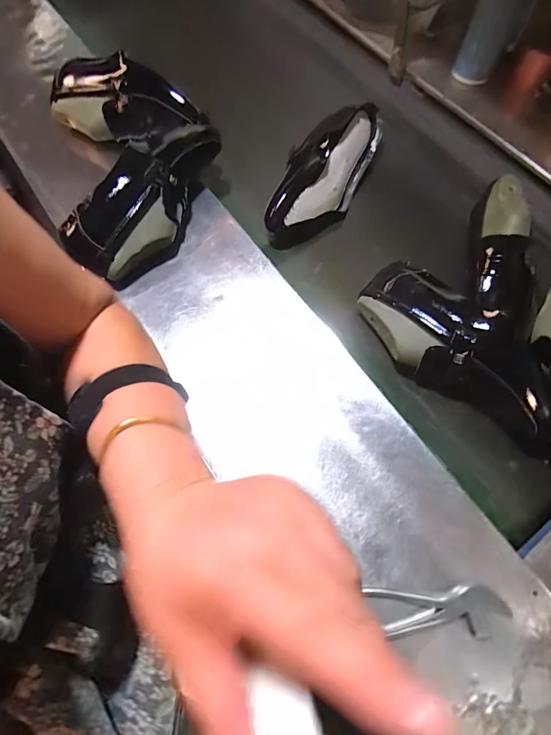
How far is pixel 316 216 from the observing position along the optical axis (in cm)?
63.9

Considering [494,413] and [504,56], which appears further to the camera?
[504,56]

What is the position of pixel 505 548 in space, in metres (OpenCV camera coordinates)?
(0.245, 0.193, 0.432)

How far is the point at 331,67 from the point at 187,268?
1.876ft

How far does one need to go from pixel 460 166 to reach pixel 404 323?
40.1cm

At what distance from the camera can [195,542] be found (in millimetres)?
174

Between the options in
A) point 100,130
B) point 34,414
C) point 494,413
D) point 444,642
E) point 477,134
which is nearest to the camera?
point 34,414

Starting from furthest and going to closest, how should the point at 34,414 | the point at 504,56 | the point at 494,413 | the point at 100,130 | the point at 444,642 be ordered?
the point at 504,56 → the point at 100,130 → the point at 494,413 → the point at 444,642 → the point at 34,414

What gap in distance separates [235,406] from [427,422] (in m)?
0.25

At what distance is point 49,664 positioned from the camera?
0.30 meters

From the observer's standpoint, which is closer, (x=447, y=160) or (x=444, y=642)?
(x=444, y=642)

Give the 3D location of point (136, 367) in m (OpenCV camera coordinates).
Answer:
(-0.103, 0.000, 0.302)

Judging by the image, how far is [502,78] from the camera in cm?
80.6

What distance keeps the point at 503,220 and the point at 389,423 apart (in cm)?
33.2

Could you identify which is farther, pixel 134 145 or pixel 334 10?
pixel 334 10

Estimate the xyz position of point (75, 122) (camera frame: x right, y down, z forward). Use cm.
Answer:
(-31.3, -38.3, 63.4)

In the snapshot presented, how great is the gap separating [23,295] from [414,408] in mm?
456

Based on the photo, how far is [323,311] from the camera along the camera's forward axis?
611 millimetres

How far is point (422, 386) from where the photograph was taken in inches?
21.23

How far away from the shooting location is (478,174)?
28.34 inches

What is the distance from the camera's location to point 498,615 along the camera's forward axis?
0.41m

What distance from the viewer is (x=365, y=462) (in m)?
0.47

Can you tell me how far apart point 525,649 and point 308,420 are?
313mm
